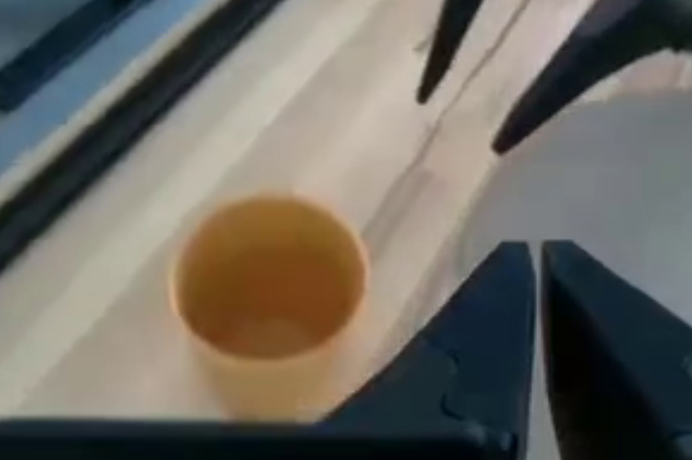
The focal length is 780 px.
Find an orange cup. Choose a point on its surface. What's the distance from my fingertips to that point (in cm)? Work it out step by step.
Where the fingertips would meet: at (528, 278), depth ≈ 11.0 cm
Orange cup: at (271, 264), depth ≈ 35.9 cm
Forward = object depth - fingertip depth = 35.9 - 11.0 = 24.9 cm
Right of the fingertips ≈ -9.6 cm
Down from the fingertips ≈ 3.7 cm
Total distance = √(forward² + right² + down²) = √(24.9² + (-9.6)² + 3.7²) = 26.9 cm
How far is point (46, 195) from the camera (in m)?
0.410
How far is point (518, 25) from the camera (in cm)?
58.0
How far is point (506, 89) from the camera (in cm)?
53.6
